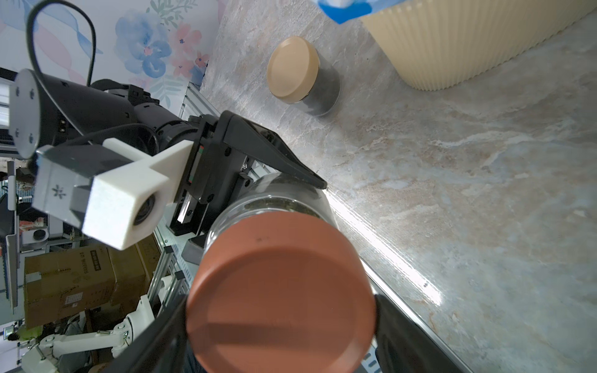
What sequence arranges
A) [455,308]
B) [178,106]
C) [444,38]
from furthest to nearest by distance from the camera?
[178,106] > [455,308] > [444,38]

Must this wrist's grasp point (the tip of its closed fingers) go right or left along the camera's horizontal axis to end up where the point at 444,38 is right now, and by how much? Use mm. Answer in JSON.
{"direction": "right", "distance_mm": 131}

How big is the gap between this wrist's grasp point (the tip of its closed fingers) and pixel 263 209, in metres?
0.04

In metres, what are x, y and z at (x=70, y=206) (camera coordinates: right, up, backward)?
(-0.095, -0.008, -0.092)

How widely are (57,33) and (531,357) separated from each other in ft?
3.17

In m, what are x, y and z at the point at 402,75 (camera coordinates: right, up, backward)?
(0.155, 0.137, -0.276)

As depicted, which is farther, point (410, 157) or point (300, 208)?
point (410, 157)

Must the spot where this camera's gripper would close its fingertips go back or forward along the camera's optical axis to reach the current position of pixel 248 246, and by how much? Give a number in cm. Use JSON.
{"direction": "back", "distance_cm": 1.9}

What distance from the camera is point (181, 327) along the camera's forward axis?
0.09 meters

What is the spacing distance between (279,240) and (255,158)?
8.7 centimetres

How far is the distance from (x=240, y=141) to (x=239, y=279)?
9.9cm

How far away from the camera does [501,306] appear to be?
24.9 centimetres

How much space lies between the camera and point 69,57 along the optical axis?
0.51 metres

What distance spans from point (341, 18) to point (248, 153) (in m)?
0.10

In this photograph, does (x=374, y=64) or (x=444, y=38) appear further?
(x=374, y=64)

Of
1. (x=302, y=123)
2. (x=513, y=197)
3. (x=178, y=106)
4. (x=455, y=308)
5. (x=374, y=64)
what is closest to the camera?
(x=513, y=197)

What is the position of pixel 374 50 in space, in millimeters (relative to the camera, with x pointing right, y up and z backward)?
(145, 206, -338)

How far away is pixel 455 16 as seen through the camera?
0.15 m

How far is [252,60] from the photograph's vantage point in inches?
20.34

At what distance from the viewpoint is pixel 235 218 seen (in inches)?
4.02

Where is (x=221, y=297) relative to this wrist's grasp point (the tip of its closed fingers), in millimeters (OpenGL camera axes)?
(-25, 11, 15)

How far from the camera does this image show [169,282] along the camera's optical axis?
778mm

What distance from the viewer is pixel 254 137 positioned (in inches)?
5.92

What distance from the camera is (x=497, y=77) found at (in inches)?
9.87

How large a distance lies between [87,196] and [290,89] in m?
0.27

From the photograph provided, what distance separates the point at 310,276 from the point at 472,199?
0.29 meters

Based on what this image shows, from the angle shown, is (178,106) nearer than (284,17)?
No
